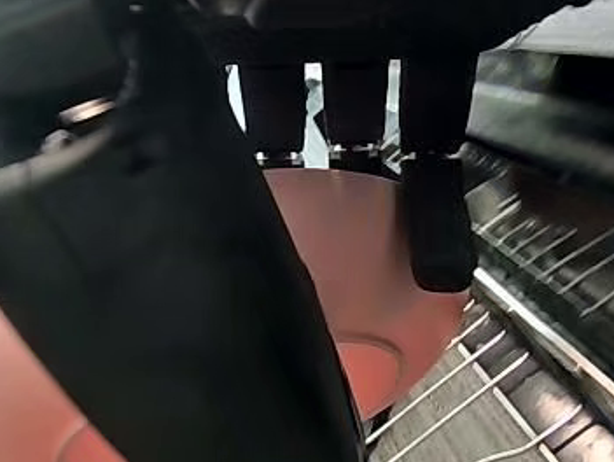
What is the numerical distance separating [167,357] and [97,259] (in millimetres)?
13

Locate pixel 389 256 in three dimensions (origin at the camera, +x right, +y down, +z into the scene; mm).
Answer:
(19, 6, 120)

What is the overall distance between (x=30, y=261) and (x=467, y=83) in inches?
3.74

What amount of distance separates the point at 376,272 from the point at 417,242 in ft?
0.046

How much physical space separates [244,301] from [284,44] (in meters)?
0.048

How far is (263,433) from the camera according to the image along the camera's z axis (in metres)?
0.062

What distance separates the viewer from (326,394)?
67mm

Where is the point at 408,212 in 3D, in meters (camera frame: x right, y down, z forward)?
(0.023, -0.004, 0.117)

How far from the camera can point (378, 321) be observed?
0.128 metres

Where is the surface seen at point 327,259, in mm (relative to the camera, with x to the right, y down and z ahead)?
(4, 6, 114)

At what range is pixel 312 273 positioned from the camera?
0.375 ft

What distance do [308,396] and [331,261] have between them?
2.07 inches

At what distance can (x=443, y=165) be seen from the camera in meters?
0.119

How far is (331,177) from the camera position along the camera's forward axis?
11.3cm

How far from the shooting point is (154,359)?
5.4cm

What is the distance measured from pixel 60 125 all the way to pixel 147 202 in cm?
1.1

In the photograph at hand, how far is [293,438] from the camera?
6.4 centimetres

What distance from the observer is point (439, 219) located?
0.366ft
